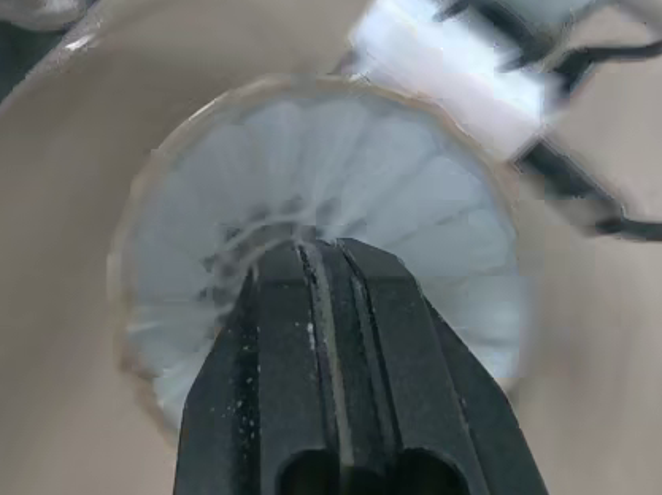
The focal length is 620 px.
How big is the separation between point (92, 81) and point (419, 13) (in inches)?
6.23

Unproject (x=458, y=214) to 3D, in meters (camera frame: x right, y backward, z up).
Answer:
(0.023, -0.115, 0.006)

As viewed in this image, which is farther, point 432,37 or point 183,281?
point 432,37

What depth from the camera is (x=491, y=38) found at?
15.9cm

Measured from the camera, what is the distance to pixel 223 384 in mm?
66

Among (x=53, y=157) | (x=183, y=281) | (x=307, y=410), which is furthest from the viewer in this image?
(x=53, y=157)

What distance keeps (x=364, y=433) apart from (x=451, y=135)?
0.215 feet

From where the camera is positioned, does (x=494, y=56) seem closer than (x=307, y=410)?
No

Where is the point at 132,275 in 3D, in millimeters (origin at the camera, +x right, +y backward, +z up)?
(-33, -102, -5)

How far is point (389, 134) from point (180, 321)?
0.05 metres

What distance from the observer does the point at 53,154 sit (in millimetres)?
231

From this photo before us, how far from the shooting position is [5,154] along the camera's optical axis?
0.22 m

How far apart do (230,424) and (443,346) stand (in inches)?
1.01

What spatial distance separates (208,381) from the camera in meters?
0.07

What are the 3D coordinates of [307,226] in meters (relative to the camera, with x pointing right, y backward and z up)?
(-0.004, -0.109, 0.004)

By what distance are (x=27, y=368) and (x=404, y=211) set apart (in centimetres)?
14.4

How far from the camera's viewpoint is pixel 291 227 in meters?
0.11

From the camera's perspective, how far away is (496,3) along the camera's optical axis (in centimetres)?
16.6

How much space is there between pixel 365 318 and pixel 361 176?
0.04 metres

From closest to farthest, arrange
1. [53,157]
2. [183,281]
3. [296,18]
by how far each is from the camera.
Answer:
1. [183,281]
2. [53,157]
3. [296,18]

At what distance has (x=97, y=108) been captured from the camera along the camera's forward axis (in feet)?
0.81

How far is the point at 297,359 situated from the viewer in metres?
0.07

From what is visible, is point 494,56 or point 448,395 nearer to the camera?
point 448,395
